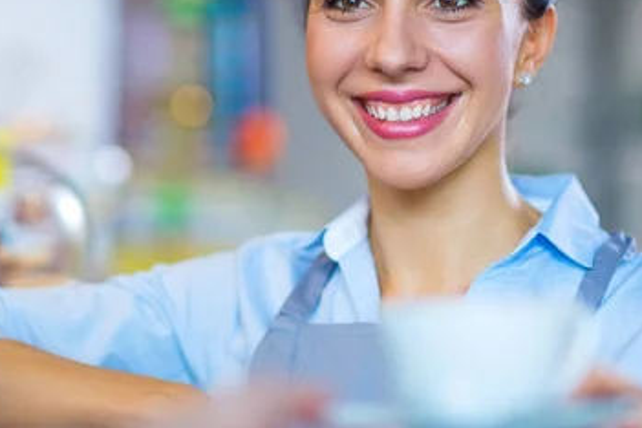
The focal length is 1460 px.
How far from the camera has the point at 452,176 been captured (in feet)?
4.11

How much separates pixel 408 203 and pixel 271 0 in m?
2.01

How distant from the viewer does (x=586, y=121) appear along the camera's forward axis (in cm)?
325

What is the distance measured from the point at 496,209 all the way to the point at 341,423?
0.62 metres

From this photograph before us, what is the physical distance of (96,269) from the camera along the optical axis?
158 centimetres

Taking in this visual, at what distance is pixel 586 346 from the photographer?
0.73m

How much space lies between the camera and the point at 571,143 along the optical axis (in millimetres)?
3290

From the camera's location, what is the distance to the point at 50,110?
2524 mm

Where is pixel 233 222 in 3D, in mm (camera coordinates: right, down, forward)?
(-182, 17, 3040)

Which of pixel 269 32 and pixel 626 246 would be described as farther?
pixel 269 32

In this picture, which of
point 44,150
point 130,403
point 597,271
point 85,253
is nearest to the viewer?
point 130,403

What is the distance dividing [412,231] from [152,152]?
1840 millimetres

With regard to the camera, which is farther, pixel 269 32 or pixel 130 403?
pixel 269 32

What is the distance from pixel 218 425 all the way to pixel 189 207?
2.31 m

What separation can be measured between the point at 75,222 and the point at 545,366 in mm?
873

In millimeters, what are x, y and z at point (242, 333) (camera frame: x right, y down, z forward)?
(-70, 107, 1313)

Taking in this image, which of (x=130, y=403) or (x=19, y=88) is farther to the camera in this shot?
(x=19, y=88)

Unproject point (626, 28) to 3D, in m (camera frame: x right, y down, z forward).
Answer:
(0.67, -0.41, 3.22)

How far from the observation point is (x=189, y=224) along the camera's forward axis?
2.97 m

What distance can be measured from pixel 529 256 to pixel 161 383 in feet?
1.22

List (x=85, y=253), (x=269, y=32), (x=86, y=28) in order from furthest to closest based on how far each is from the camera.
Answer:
(x=269, y=32), (x=86, y=28), (x=85, y=253)

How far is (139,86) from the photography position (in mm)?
3052

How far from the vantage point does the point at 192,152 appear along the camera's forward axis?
309 cm
